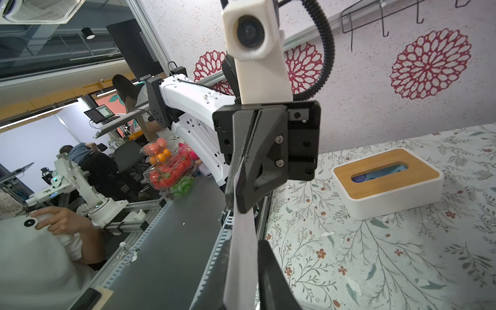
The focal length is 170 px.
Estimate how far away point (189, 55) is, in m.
0.66
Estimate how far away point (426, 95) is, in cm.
52.8
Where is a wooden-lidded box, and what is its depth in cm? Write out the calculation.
Pixel: (388, 182)
Edge pixels: (382, 151), (397, 211)
Span in the image = sqrt((397 - 382)^2 + (211 - 151)^2) = 62 px
Real span: about 14.1 cm
Distance from the camera = focal length * real span / span in the image = 170 * 14.1 / 62 = 38.7 cm
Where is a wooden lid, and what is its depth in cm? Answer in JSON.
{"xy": [419, 172], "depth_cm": 36.1}
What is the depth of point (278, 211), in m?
0.51
